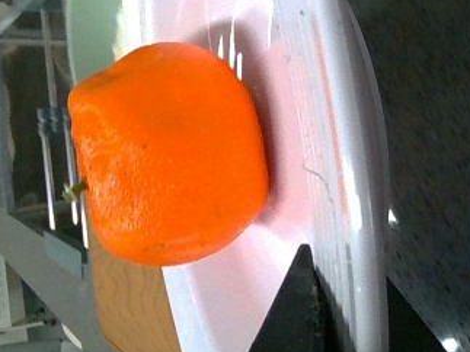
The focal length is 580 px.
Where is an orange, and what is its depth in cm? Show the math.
Pixel: (169, 143)
Edges: (148, 45), (194, 260)
Size in the image = sqrt((194 - 148)^2 + (260 - 45)^2) = 220 px
Real size ≈ 6.4 cm
Depth = focal length * real size / size in the image = 580 * 6.4 / 220 = 16.9 cm
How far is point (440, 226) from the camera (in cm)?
22.1
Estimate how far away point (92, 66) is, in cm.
40.8
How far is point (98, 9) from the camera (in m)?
0.393
